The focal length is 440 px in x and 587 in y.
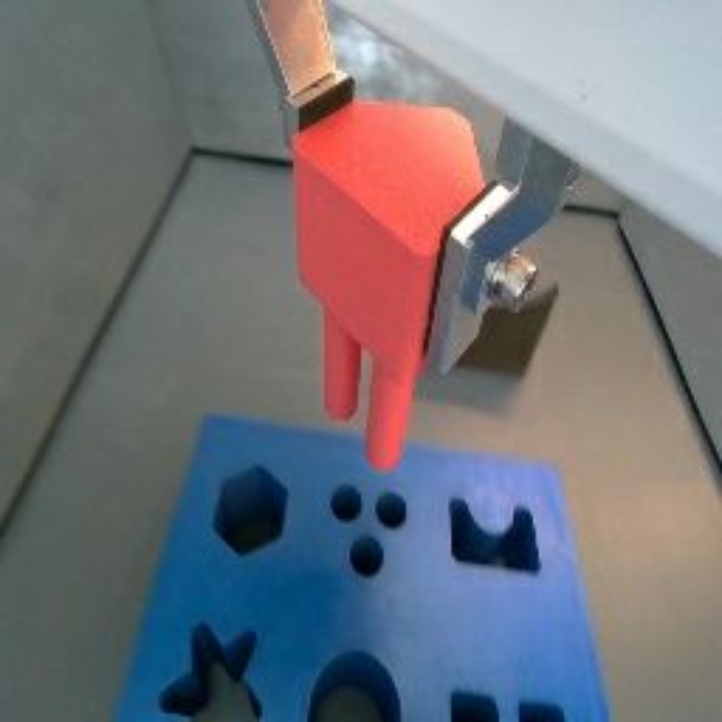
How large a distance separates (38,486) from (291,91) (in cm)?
29.1

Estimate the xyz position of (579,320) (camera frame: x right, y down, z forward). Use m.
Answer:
(0.226, -0.033, 0.437)

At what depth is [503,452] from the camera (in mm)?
346

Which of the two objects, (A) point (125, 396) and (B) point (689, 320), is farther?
(B) point (689, 320)

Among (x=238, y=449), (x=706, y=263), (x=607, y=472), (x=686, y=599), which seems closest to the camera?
(x=238, y=449)

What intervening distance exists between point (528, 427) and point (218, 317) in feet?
0.911

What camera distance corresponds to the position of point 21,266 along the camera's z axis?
0.329 metres

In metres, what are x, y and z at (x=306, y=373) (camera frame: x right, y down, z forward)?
(-0.039, 0.006, 0.373)

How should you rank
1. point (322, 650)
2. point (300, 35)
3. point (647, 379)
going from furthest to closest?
point (647, 379) → point (322, 650) → point (300, 35)

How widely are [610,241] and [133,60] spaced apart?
567 mm

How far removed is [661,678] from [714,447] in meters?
0.172

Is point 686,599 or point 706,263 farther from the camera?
point 706,263

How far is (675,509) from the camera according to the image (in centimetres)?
33.2

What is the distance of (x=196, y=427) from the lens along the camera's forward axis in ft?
1.102

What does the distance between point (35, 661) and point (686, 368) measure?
52.3cm

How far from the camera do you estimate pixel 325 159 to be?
0.124 m

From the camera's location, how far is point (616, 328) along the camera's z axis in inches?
17.15

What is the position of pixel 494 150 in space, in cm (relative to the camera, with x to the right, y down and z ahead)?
(17.4, -19.5, 53.6)

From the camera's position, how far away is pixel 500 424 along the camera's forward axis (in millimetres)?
361

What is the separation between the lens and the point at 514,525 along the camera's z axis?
0.898 ft

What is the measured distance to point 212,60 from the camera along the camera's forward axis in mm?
532

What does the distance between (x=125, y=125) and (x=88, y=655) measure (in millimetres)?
378
